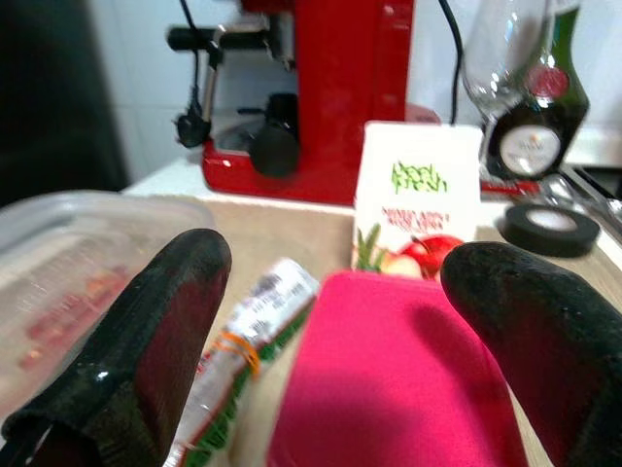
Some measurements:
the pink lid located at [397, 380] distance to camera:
0.11 m.
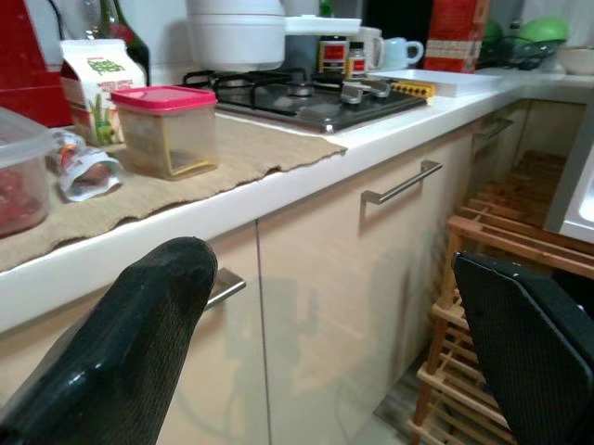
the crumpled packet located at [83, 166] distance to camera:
0.28 m.
